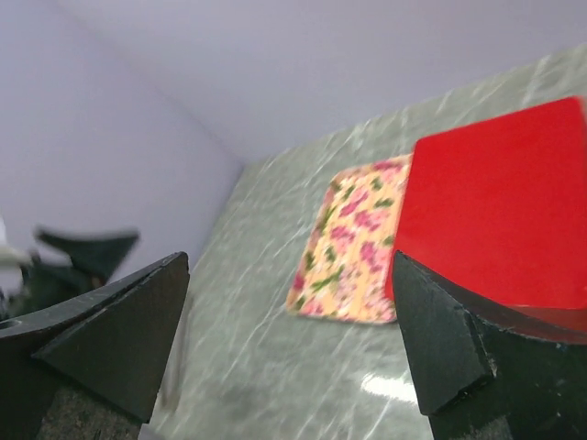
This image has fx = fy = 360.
Operator: How long would a straight line from the spot at pixel (451, 14) to the spot at pixel (63, 393) be?
A. 2054 mm
B. 378 mm
C. 1169 mm
D. 665 mm
Robot: D
Operator: How far into the scene is the spot at pixel (134, 37), counting from the camera?
A. 1614 mm
B. 816 mm
Robot: B
Operator: camera to the spot at pixel (63, 393) distance pls
A. 74 mm
B. 40 mm
C. 134 mm
D. 244 mm
Robot: A
Operator: Find the distance between the spot at pixel (452, 379) and the camera.
A. 88 mm
B. 187 mm
C. 398 mm
Robot: A
Operator: Roughly how much farther back than the spot at pixel (451, 14) is the spot at pixel (110, 219)?
A. 270 mm
B. 568 mm
C. 128 mm
Robot: A
